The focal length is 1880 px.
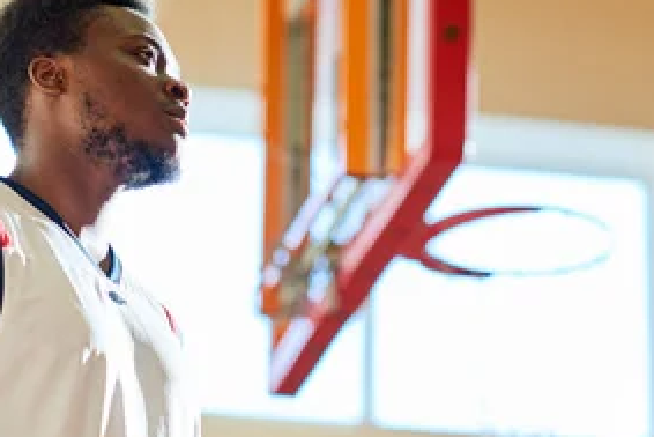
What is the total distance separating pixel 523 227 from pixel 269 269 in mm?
1013

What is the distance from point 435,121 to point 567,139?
2689mm

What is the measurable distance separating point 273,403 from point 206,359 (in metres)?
0.23

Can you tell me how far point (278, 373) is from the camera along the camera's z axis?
4.36 metres

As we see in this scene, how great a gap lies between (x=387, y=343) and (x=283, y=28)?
56.0 inches

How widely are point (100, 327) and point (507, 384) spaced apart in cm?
328

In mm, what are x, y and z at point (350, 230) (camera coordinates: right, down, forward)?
(47, 24, 3845)

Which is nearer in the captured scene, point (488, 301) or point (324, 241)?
point (324, 241)

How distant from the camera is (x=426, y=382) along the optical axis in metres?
5.57

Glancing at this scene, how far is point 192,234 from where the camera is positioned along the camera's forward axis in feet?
18.2

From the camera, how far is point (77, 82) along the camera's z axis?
2.84 m

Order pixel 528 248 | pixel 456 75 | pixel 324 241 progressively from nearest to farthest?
pixel 456 75 → pixel 324 241 → pixel 528 248

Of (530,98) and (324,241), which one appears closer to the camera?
(324,241)

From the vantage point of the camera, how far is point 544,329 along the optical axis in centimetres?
567

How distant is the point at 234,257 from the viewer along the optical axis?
5549 millimetres

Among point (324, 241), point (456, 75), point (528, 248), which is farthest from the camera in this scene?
point (528, 248)

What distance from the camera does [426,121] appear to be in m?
3.33

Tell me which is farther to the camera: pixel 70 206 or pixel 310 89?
pixel 310 89

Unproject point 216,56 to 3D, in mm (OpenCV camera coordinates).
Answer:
(-336, -490, 5729)

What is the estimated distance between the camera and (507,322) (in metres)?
5.65

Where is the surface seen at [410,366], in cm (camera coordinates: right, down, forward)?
(25, 44, 557)

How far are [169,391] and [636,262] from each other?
3.48 metres

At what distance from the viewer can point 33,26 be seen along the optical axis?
294 centimetres
